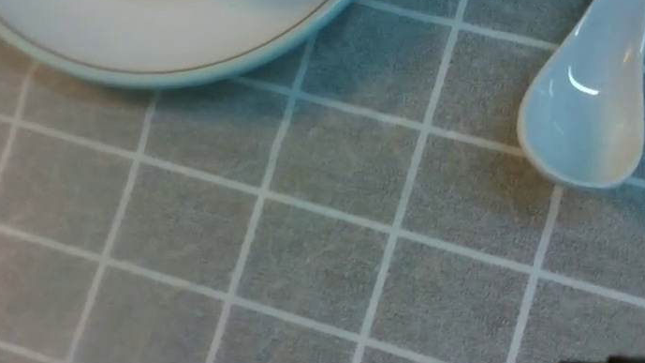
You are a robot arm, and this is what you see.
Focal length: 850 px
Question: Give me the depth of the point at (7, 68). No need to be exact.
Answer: Roughly 32 cm.

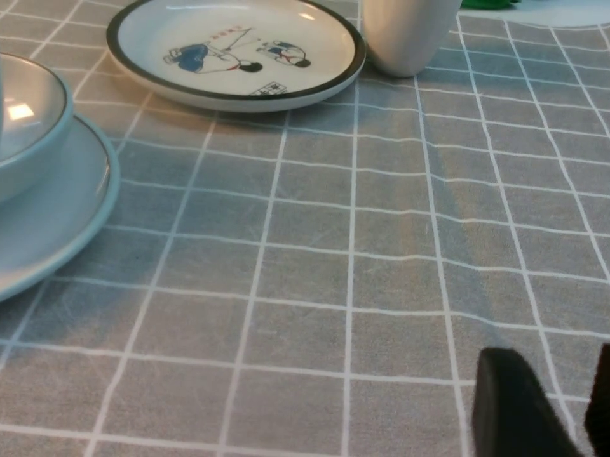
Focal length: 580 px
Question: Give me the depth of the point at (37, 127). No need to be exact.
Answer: Roughly 31 cm.

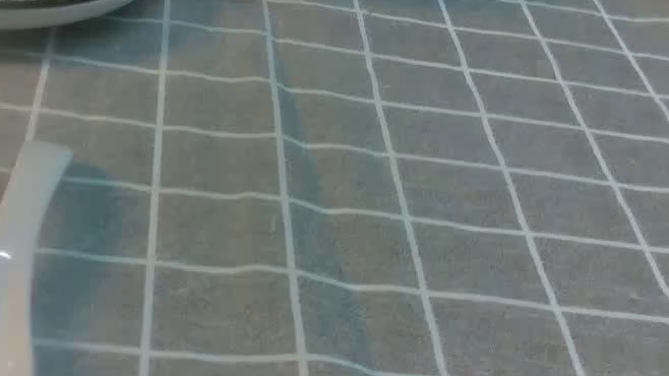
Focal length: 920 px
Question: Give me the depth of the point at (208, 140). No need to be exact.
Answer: Roughly 37 cm.

